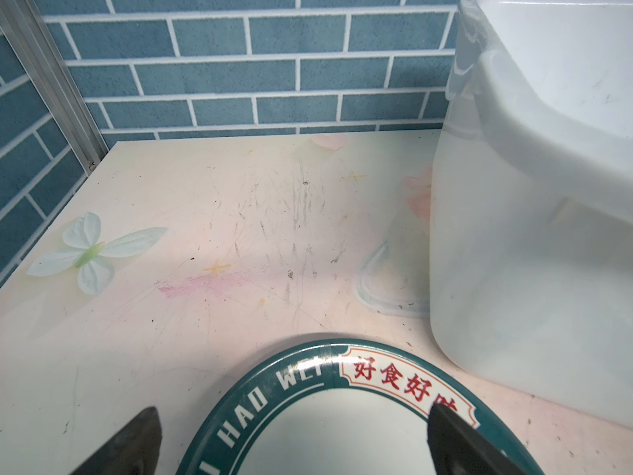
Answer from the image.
<question>How would you describe where the white plastic bin at 559,238 is, relative to the fingers, on all three gripper axes? Roughly is fine.</question>
<answer>88 millimeters to the right, 54 millimeters up and 20 millimeters forward from the fingertips.</answer>
<question>how much do we shift the wrist sideways to center the fingers on the blue-green patterned plate at 325,413
Roughly is fine.</question>
<answer>About 21 millimeters to the right.</answer>
<question>Determine if the end effector, advanced 30 millimeters along its pointing direction, would still be short of the blue-green patterned plate at 325,413.</question>
<answer>Yes</answer>
